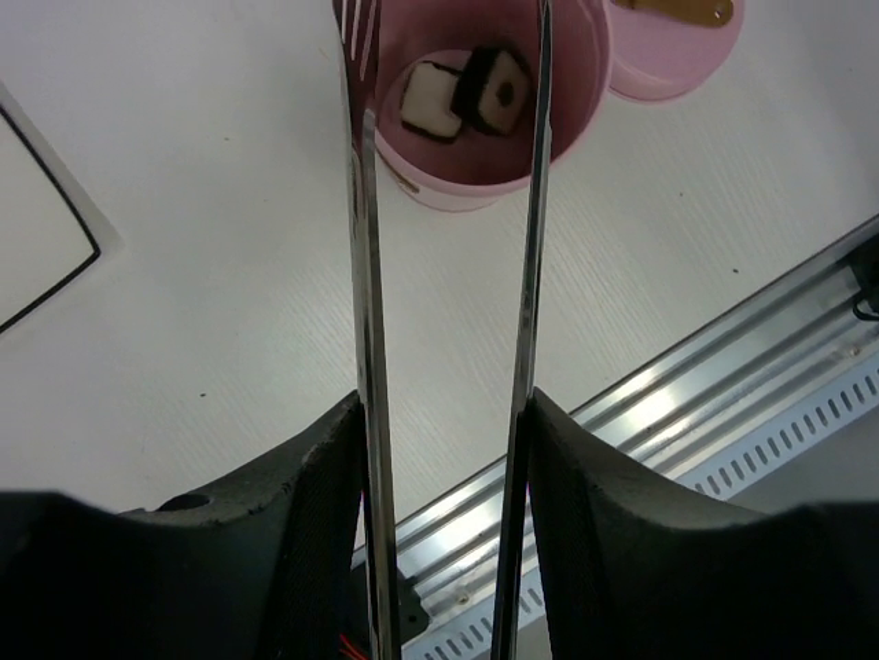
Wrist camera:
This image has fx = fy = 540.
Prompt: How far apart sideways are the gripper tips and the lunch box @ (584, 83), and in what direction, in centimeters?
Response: 6.2 centimeters to the right

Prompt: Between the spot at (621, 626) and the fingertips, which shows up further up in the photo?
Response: the fingertips

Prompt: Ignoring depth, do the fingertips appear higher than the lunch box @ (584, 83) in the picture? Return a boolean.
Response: false

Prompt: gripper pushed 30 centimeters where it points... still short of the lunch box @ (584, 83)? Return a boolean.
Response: false

